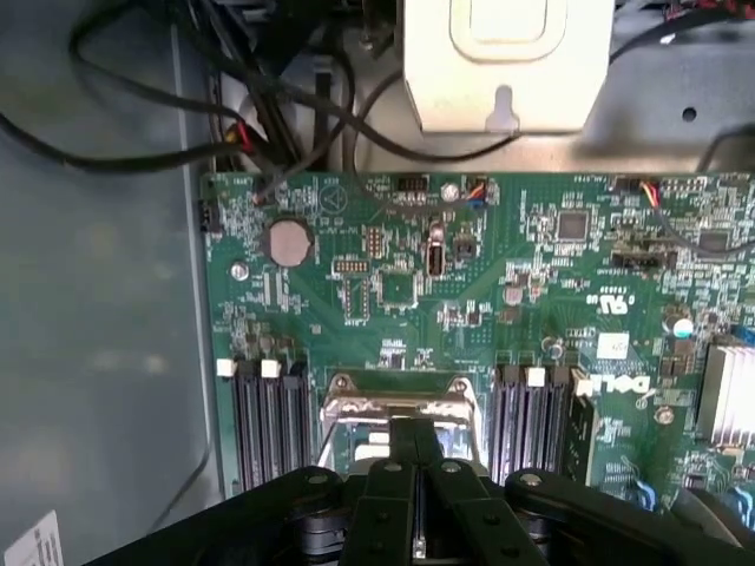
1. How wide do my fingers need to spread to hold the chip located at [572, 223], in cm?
1.2
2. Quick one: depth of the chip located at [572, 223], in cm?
19.6
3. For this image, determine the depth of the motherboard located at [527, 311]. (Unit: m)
0.206
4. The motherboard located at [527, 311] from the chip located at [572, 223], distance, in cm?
4.2
